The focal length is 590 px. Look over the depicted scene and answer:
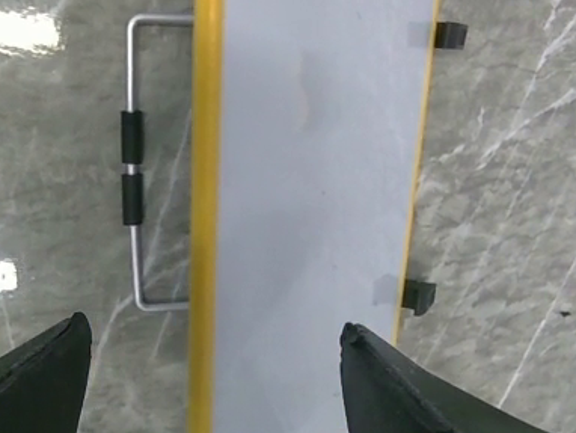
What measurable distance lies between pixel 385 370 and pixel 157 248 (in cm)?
22.3

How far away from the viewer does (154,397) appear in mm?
332

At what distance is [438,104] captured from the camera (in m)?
0.36

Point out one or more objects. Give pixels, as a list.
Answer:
- wire stand (134, 186)

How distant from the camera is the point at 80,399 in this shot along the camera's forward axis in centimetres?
13.6

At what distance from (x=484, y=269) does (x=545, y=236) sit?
0.05m

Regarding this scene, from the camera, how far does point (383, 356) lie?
0.12 metres

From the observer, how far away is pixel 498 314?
1.347 feet

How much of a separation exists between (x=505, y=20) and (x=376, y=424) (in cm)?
31.2

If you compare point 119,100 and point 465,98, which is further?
point 465,98

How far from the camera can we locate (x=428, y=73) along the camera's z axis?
343 mm

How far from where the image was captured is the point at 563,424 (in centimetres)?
45.9

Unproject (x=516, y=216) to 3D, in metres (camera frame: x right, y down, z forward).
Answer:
(0.148, 0.001, 0.398)

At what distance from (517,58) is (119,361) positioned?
0.29 metres

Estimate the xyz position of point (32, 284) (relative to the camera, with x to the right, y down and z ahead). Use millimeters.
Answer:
(-132, 35, 294)

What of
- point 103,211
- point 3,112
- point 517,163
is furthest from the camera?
point 517,163

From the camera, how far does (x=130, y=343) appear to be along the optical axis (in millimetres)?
320
